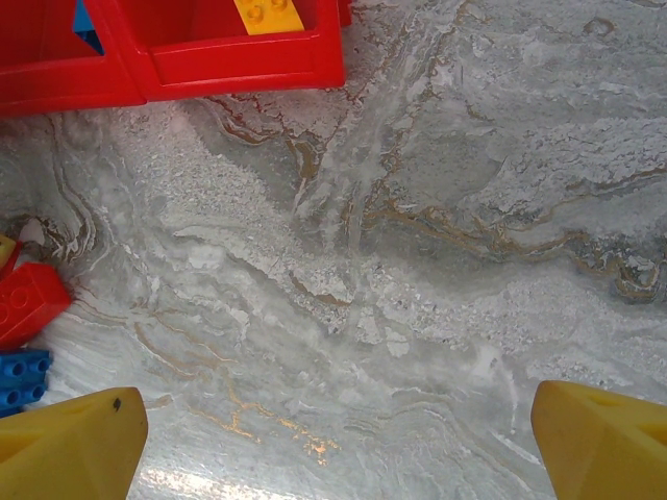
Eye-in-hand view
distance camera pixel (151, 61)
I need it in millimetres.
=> Approximately 222 millimetres.
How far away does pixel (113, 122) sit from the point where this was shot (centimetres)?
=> Approximately 27.8 centimetres.
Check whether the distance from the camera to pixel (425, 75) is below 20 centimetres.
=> No.
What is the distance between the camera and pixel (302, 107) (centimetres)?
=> Approximately 25.2 centimetres.
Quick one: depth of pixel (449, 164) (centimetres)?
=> Approximately 22.9 centimetres.
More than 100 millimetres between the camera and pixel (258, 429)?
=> Yes.
